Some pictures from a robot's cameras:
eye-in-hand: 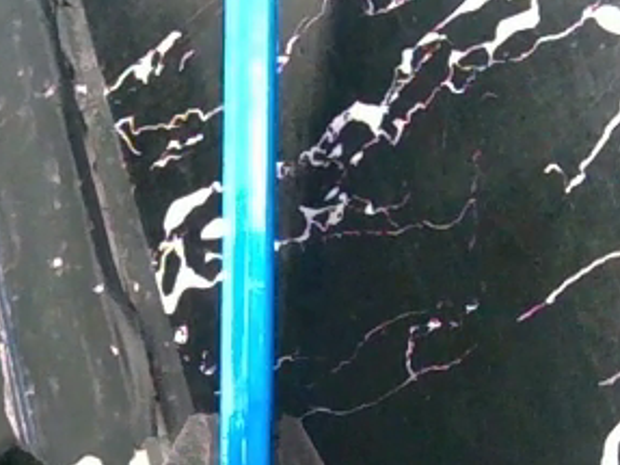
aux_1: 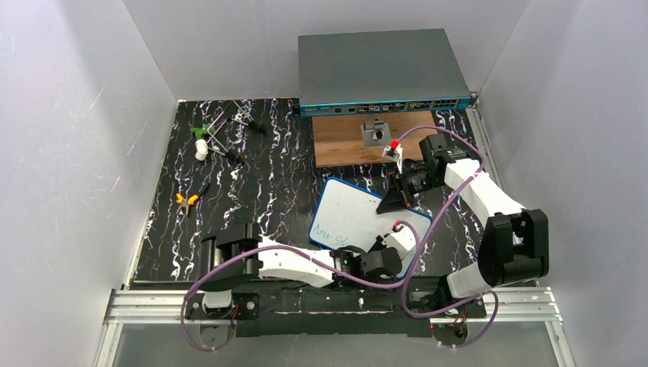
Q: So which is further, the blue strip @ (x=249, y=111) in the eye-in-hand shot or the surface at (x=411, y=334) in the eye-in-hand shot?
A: the surface at (x=411, y=334) in the eye-in-hand shot
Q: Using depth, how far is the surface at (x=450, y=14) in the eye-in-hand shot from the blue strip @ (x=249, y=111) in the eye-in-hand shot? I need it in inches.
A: 8 inches
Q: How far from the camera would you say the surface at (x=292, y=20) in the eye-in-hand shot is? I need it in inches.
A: 13 inches
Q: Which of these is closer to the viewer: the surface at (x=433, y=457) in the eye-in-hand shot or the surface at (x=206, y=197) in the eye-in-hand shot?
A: the surface at (x=433, y=457) in the eye-in-hand shot
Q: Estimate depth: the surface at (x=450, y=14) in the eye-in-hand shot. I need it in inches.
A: 12 inches
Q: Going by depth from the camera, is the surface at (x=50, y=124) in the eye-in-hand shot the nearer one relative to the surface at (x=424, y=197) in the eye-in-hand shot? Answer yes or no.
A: no
